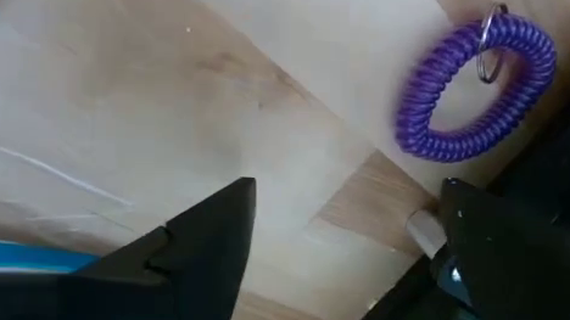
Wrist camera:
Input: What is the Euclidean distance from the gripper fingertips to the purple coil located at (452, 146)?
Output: ~4.3 centimetres.
